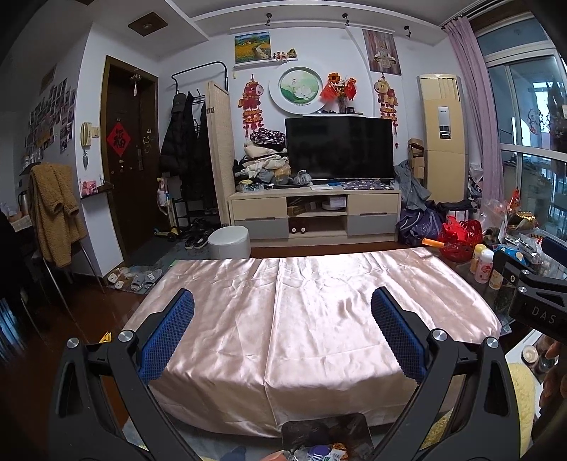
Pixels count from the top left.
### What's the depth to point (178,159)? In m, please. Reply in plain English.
1.95 meters or so.

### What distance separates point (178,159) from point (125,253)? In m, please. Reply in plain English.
Best guess: 1.06 meters.

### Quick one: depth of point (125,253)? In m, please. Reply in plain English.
That's 1.58 meters.

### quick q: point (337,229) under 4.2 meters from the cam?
Yes.

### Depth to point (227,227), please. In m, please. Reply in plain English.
The depth is 1.76 meters.

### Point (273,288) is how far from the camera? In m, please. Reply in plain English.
The depth is 0.63 meters.

